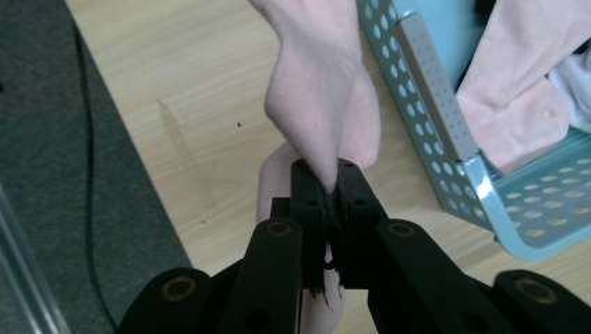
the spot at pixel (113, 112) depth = 81.6 cm
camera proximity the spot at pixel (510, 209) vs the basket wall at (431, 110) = the basket wall at (431, 110)
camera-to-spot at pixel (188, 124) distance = 22.7 cm
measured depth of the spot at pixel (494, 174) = 23.8 cm
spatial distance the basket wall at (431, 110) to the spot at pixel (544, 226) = 9.9 cm
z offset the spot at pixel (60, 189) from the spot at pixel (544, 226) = 64.4 cm
